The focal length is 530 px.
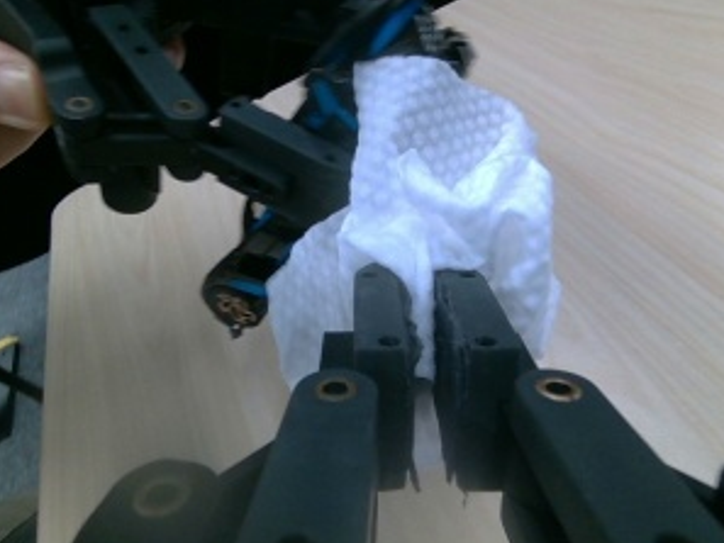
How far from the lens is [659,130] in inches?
11.92

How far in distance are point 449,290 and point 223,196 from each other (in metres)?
0.329

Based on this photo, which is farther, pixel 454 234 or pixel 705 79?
pixel 705 79

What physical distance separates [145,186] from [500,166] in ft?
0.556

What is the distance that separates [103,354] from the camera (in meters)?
0.316

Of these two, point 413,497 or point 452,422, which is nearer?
point 452,422

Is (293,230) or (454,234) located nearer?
(454,234)

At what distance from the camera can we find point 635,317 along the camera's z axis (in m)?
0.229

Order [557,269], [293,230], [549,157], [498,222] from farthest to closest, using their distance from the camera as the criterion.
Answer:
[549,157], [557,269], [293,230], [498,222]

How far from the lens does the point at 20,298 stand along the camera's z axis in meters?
1.524

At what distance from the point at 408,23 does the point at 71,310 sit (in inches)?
12.09

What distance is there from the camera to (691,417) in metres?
0.196

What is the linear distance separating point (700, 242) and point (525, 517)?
0.751 feet

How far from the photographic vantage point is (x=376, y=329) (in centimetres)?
7.9

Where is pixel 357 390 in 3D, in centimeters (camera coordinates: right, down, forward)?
(-0.1, 1.5, 6.7)

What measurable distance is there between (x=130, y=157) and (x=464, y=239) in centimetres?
8.1

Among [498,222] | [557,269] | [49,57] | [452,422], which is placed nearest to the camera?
[452,422]

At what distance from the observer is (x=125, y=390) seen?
291mm

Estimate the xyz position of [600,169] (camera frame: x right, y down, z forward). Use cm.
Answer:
(13.4, -5.8, 29.6)

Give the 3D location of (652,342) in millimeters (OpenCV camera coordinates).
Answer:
(121, 30, 220)

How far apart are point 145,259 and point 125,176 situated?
0.538 ft

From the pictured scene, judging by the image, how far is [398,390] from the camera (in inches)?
2.93

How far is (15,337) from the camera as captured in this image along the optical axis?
1.409 metres
